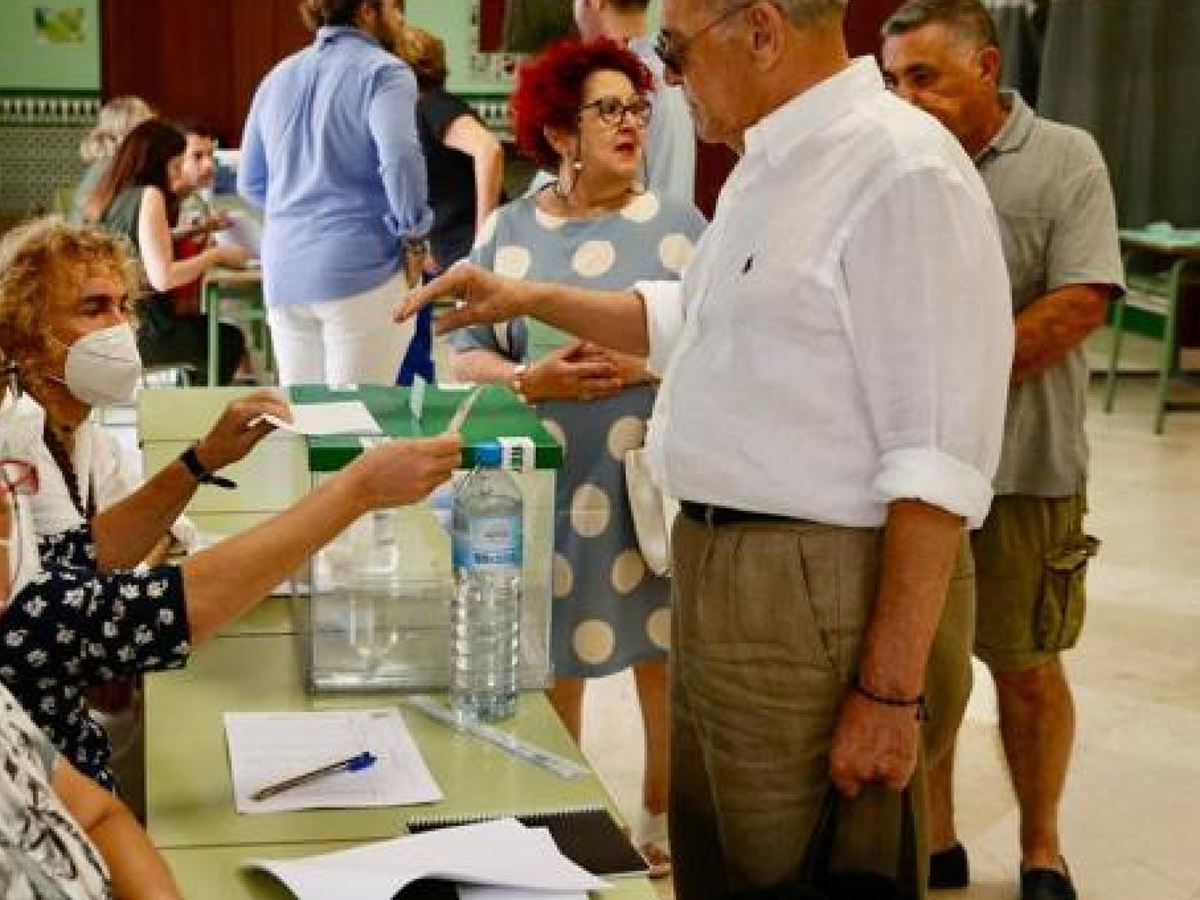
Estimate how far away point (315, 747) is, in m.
1.906
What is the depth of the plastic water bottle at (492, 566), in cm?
203.9
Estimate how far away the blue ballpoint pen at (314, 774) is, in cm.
184.5
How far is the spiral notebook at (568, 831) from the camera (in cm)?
169.0
